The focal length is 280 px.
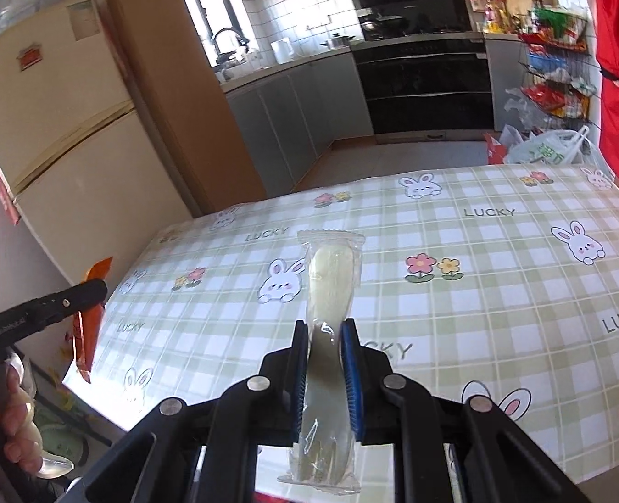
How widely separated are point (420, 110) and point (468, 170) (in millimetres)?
1502

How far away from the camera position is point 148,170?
30.29 inches

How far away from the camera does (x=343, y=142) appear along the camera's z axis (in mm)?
2076

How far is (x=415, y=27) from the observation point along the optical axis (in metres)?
1.470

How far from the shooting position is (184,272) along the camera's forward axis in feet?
1.813

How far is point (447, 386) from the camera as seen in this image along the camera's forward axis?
23.1 centimetres

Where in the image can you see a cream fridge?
[52, 136]

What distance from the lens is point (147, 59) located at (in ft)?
2.062

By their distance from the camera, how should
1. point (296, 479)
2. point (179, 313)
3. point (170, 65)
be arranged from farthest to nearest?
point (170, 65) > point (179, 313) > point (296, 479)

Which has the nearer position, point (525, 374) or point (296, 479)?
point (296, 479)

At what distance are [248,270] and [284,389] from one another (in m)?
0.418

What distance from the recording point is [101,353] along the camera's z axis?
17.42 inches

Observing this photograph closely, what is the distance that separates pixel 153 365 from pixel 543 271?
589 mm

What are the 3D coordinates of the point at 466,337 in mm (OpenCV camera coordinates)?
(170, 93, 262)

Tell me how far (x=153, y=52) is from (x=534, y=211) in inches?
42.96

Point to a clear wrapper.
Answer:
[328, 342]

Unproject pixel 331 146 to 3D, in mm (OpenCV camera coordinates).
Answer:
(164, -813, 2085)

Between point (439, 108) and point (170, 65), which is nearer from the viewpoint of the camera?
point (170, 65)

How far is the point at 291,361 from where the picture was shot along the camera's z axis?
0.085 meters
